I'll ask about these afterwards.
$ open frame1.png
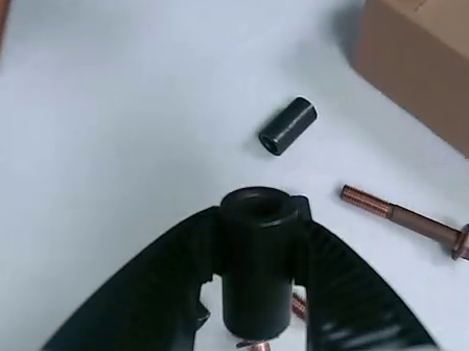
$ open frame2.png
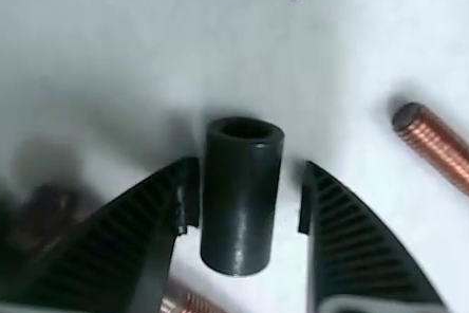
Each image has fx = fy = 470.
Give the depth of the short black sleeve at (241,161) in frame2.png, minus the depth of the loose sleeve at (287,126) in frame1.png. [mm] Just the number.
-165
